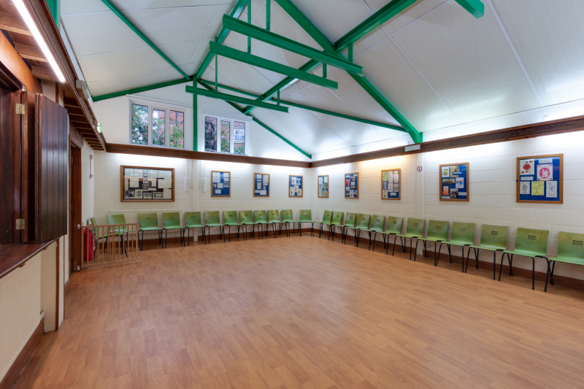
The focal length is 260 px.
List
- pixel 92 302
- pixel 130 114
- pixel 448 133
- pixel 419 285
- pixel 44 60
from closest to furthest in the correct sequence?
pixel 44 60, pixel 92 302, pixel 419 285, pixel 448 133, pixel 130 114

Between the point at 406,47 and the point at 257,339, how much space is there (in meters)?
4.88

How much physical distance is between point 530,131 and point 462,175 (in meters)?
1.35

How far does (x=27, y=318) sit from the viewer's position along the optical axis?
2273 millimetres

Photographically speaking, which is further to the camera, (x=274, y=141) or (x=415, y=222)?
(x=274, y=141)

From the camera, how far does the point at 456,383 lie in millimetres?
2018

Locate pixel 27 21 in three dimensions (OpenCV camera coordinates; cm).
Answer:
(-166, -109, 161)

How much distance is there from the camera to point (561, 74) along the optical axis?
379cm

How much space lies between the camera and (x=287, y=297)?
3701 mm

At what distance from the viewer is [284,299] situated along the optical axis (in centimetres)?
362

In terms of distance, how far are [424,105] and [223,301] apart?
537 cm

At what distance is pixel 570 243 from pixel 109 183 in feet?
31.4

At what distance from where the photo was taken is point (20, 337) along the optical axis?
2.11 meters

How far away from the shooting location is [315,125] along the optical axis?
7.93 metres

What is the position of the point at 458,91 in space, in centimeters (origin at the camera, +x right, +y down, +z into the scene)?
(308, -191, 476)

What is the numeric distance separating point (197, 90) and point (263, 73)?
1.75 m

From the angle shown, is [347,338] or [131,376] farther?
[347,338]

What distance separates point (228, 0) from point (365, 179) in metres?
5.65

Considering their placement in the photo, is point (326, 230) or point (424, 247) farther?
point (326, 230)

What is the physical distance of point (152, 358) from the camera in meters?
2.30

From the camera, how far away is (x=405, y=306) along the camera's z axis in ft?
11.1

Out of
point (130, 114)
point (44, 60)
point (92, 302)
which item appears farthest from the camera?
point (130, 114)

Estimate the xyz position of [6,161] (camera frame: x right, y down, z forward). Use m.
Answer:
(-2.16, -0.25, 1.95)
